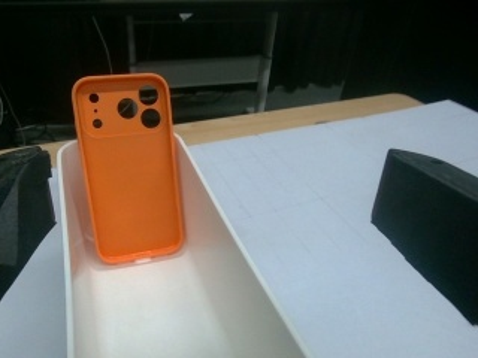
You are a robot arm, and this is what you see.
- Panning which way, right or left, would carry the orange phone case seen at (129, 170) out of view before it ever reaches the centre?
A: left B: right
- B: right
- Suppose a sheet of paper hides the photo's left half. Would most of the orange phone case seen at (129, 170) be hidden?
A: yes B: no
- A: yes
